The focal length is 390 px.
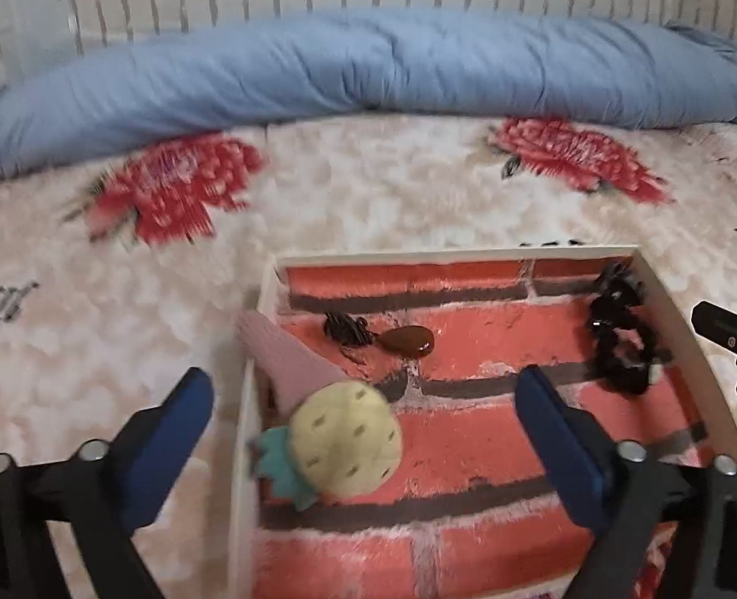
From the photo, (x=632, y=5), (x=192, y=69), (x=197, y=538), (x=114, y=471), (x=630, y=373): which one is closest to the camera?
(x=114, y=471)

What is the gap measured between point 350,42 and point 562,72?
1.181ft

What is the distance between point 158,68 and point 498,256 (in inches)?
23.23

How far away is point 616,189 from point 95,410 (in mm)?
595

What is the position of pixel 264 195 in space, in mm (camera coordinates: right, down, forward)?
(-116, -114, 408)

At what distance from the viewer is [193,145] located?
50.1cm

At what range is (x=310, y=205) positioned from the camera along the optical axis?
389 mm

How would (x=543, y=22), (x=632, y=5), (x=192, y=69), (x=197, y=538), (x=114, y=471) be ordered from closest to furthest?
(x=114, y=471) < (x=197, y=538) < (x=192, y=69) < (x=543, y=22) < (x=632, y=5)

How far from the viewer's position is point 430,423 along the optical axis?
0.751 feet

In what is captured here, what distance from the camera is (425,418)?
23.2 centimetres

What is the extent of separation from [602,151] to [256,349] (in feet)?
1.864

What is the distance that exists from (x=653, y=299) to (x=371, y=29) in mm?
574

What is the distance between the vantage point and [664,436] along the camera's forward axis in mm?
206

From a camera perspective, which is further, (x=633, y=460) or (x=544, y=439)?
(x=544, y=439)

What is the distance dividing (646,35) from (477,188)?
0.650 metres

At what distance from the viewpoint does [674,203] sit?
0.397 meters

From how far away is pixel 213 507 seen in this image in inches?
7.48

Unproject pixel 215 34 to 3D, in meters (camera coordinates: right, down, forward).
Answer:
(-0.279, -0.477, 0.544)

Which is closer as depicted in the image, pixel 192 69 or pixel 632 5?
pixel 192 69

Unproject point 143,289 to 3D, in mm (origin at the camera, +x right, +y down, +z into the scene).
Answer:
(-201, -5, 307)

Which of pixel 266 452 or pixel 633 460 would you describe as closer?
pixel 633 460

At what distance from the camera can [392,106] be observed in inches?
21.43

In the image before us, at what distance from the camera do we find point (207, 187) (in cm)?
42.4
